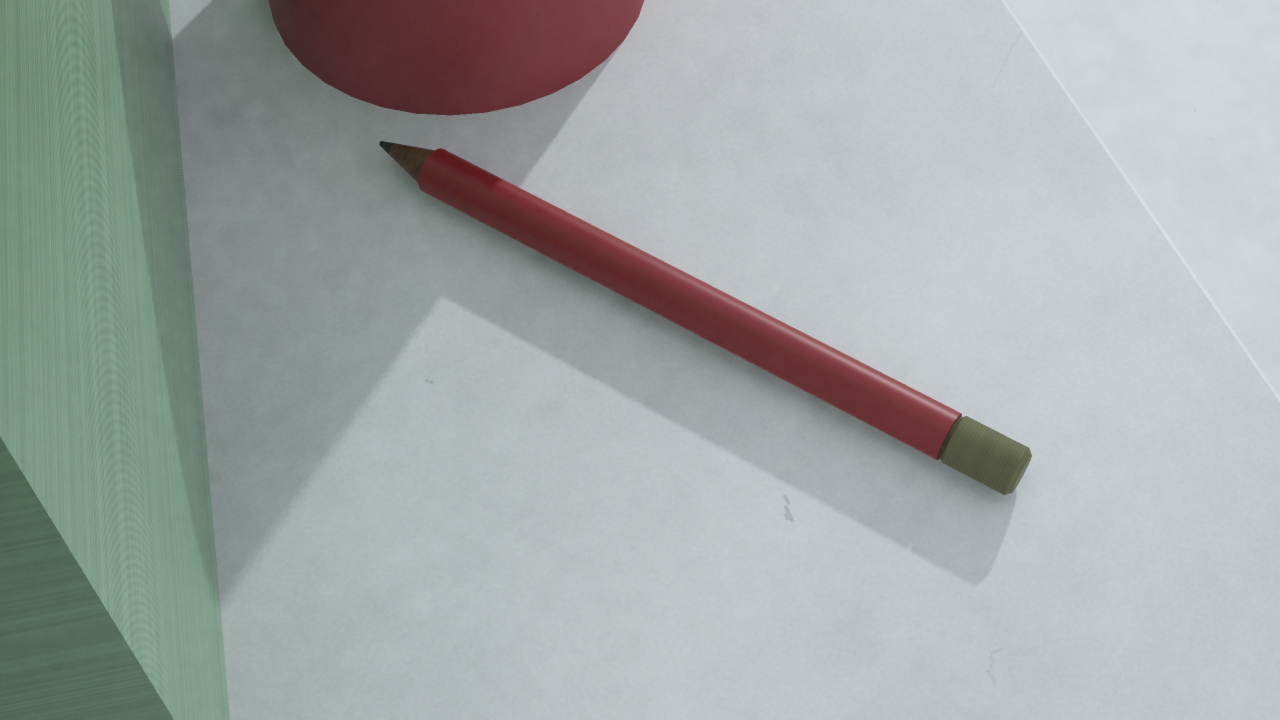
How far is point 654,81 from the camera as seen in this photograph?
0.358m

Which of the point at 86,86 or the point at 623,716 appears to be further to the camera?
the point at 623,716

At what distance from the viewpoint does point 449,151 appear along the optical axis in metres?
0.347

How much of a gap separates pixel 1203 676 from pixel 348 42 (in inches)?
8.03

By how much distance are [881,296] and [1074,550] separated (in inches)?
2.49

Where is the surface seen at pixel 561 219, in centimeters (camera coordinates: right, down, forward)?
(-1.5, -2.7, 32.5)

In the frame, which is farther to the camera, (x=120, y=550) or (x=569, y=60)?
(x=569, y=60)

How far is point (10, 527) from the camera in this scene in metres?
0.182

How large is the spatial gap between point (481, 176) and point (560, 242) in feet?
0.073

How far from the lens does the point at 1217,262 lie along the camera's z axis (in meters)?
1.391

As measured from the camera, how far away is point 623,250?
321mm

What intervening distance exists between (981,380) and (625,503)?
72 millimetres

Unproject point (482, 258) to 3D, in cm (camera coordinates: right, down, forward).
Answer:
(-3.1, -2.0, 33.2)

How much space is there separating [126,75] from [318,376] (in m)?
0.065

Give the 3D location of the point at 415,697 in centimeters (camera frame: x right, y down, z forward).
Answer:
(-3.8, 5.7, 28.0)

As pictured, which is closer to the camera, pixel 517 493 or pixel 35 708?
pixel 35 708

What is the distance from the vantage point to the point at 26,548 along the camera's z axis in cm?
18.6

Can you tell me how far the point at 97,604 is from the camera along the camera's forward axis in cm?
20.0

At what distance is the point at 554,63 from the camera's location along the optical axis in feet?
1.147

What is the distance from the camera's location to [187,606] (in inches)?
10.12

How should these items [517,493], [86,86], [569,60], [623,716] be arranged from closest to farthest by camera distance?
[86,86] < [623,716] < [517,493] < [569,60]

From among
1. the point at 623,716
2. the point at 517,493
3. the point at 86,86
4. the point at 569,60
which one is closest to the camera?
the point at 86,86

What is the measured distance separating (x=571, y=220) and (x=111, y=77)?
0.091 m
